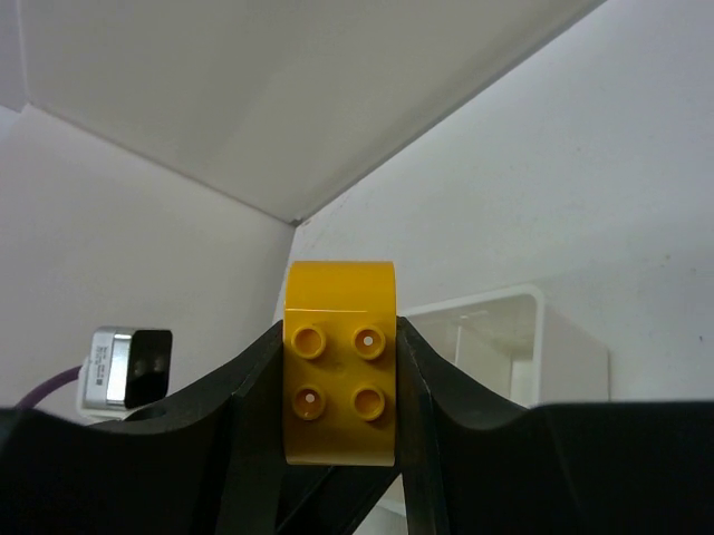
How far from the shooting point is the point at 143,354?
0.23m

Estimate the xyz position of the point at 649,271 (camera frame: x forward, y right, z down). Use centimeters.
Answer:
(29.6, 19.7, 0.1)

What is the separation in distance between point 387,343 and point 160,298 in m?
0.83

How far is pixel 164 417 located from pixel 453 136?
1.830ft

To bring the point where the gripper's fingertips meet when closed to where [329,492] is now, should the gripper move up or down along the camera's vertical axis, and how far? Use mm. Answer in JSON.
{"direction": "down", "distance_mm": 77}

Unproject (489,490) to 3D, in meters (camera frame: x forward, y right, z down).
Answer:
(0.048, 0.014, 0.024)

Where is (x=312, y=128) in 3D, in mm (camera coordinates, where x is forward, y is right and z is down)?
(715, -75, -231)

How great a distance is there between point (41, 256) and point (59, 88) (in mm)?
288

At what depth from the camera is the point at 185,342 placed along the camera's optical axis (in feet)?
2.80

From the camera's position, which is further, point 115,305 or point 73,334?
point 115,305

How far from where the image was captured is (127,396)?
0.21 metres

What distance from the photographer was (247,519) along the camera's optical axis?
83 millimetres

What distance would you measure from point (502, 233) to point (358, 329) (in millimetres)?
345

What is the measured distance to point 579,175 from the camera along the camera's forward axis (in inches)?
14.73

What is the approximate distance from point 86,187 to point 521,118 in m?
0.77

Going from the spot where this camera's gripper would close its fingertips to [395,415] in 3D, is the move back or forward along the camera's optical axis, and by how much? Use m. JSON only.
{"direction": "back", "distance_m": 0.032}

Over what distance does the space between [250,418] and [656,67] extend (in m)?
0.42

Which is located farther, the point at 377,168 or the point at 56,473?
the point at 377,168

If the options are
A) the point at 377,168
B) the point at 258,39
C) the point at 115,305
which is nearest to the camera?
the point at 258,39

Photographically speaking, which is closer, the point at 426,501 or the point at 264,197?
the point at 426,501

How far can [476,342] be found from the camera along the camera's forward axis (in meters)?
0.34

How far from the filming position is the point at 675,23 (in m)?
0.35

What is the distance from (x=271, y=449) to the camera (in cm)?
10.5

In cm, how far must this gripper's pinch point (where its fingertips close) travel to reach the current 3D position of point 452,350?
26.7

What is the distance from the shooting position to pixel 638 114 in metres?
0.35

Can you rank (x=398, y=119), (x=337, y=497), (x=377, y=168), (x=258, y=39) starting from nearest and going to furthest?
(x=337, y=497), (x=258, y=39), (x=398, y=119), (x=377, y=168)

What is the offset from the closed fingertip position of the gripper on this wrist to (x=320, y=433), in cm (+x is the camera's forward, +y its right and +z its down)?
(-3.3, -0.5, 2.4)
